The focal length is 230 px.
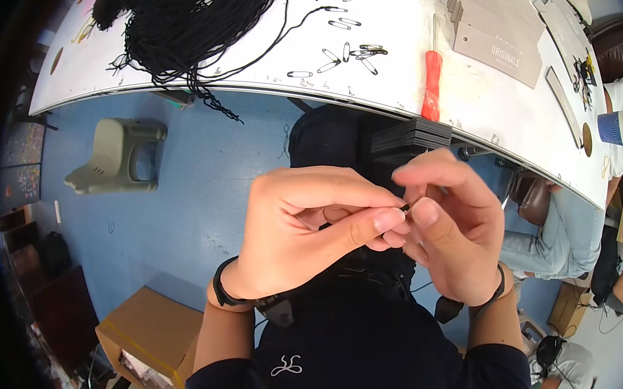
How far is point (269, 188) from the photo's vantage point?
0.385 ft

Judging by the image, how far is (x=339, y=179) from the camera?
11.8cm

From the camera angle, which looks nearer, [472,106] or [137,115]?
[472,106]

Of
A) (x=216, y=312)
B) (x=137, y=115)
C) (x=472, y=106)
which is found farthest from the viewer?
(x=137, y=115)

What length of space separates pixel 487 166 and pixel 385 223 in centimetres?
111.0

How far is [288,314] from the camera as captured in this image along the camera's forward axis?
8.58 inches

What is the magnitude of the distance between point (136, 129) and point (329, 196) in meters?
0.97

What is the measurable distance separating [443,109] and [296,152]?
381 mm

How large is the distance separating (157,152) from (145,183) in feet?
0.51

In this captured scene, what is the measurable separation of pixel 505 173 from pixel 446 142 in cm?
116.5

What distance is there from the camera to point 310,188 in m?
0.12

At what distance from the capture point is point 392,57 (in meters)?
0.15

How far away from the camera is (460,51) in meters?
0.14

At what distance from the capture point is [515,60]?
0.13 metres

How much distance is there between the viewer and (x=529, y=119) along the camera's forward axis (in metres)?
0.15

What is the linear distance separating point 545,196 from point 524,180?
112mm

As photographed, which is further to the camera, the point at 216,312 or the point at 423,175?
the point at 216,312

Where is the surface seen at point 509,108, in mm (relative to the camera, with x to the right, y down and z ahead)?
(193, -89, 150)

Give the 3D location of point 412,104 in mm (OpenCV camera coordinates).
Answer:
(76, -71, 155)

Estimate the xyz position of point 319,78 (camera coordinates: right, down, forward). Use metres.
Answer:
(0.004, -0.086, 0.153)

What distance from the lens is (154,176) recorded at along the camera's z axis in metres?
0.86

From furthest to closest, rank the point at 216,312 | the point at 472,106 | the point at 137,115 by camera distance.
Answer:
1. the point at 137,115
2. the point at 216,312
3. the point at 472,106
